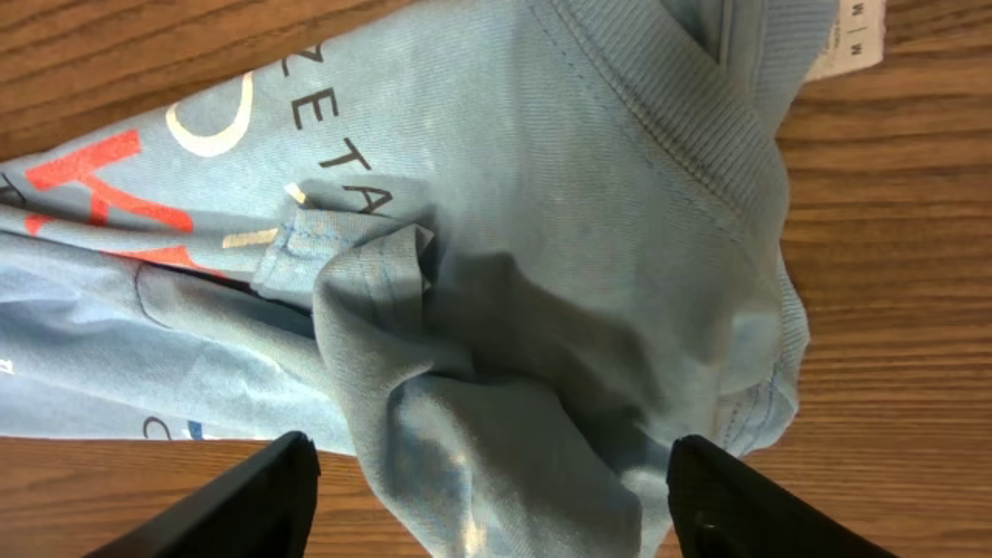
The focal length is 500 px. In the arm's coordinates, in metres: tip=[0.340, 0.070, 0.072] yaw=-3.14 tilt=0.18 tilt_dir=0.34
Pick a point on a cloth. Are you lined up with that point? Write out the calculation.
Cloth: at (414, 253)
Spot straight below the gripper: (527, 306)
Gap right in the picture ≈ -0.029 m
Gap up in the picture ≈ 0.020 m
Picture right, in the arm's axes = (cos(yaw), sin(yaw)) = (cos(-3.14), sin(-3.14)) = (-1.000, -0.002)
Picture up, in the arm's axes = (-sin(yaw), cos(yaw)) = (0.002, -1.000)
Move = gap right · picture right + gap up · picture up = -0.029 · (-1.000, -0.002) + 0.020 · (0.002, -1.000) = (0.029, -0.020) m
Goal = tip + move = (0.340, 0.070) + (0.029, -0.020) = (0.369, 0.050) m
Length of the move = √(0.029² + (-0.020)²) = 0.035 m
Lined up (within 0.02 m)? 0.035 ≥ 0.02, so no
